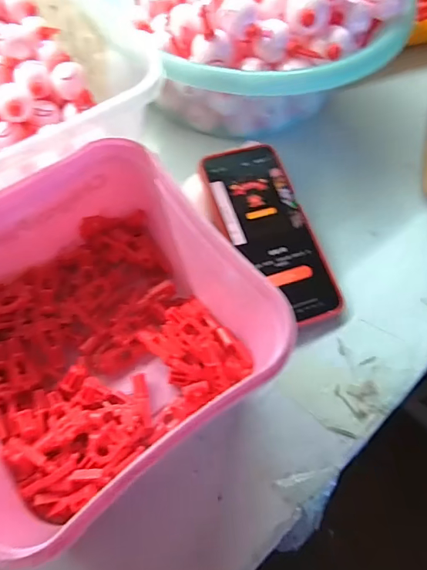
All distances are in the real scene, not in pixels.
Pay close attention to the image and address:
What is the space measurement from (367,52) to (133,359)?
314 millimetres

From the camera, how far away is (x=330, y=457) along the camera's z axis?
0.33 m

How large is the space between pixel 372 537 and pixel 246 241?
910mm

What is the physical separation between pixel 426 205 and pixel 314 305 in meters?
0.17

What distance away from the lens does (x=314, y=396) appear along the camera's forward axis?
34.5cm

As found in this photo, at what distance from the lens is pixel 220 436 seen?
0.32 m

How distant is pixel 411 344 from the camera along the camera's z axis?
370 mm

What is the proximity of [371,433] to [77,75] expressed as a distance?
0.39 meters

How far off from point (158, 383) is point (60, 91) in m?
0.28

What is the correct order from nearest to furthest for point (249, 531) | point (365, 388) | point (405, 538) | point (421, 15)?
point (249, 531) < point (365, 388) < point (421, 15) < point (405, 538)

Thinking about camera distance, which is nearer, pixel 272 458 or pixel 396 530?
pixel 272 458

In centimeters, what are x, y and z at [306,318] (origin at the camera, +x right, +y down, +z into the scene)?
(7.3, 2.5, 36.1)

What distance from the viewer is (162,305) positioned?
0.35 metres

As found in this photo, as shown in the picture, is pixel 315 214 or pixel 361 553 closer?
pixel 315 214

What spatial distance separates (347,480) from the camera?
1043 mm

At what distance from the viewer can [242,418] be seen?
0.33 metres

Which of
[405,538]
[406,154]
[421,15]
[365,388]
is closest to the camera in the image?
[365,388]

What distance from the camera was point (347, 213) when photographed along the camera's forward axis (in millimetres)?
426

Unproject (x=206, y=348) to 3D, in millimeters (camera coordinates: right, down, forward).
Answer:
(-6, 43, 311)

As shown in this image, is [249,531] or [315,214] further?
[315,214]

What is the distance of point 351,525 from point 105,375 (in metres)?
0.90

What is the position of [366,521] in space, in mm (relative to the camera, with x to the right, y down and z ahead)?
(320, 496, 1020)

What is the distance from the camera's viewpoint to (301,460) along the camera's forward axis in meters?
0.33
